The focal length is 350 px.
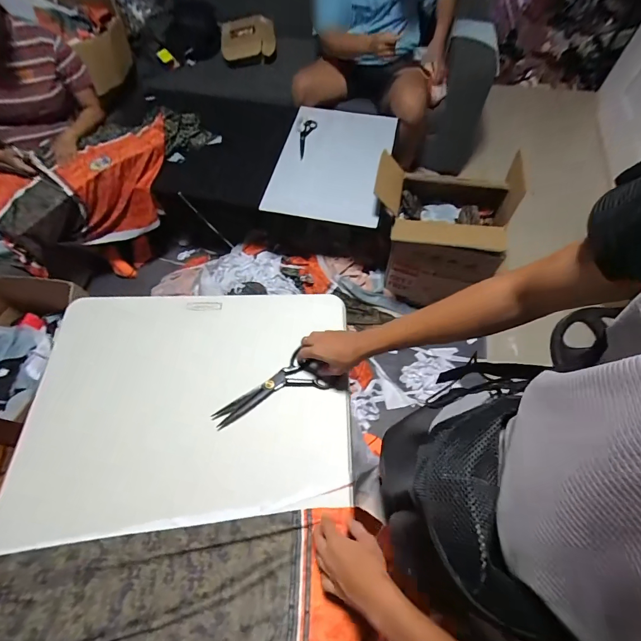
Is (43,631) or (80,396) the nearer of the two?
(43,631)

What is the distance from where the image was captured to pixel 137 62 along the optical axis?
167.1cm

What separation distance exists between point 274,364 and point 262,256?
0.942 meters

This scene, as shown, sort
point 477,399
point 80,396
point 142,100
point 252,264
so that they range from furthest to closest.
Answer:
point 142,100 > point 252,264 > point 80,396 > point 477,399

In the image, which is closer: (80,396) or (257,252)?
(80,396)

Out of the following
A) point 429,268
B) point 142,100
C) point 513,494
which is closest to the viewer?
point 513,494

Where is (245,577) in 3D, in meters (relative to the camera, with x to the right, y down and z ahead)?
(-0.114, 0.390, 0.537)

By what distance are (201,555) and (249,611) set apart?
10.8cm

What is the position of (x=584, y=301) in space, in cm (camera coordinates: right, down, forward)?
(27.7, -2.0, 37.2)

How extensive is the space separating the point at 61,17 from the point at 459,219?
1631 millimetres

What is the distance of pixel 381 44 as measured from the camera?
1.243 m

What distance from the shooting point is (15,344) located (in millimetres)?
1143

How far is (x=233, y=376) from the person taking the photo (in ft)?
2.345

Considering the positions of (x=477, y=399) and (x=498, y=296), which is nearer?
(x=498, y=296)

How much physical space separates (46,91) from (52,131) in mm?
125

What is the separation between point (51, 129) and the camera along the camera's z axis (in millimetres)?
1307

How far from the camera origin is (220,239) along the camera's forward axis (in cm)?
168.0

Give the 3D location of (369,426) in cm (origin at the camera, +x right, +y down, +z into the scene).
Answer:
(18.9, 40.5, 135.3)

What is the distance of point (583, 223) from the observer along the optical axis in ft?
4.858

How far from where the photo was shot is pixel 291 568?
549 mm

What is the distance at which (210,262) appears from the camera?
65.96 inches

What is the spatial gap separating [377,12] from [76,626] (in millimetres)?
1866

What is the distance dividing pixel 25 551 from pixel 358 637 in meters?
0.530
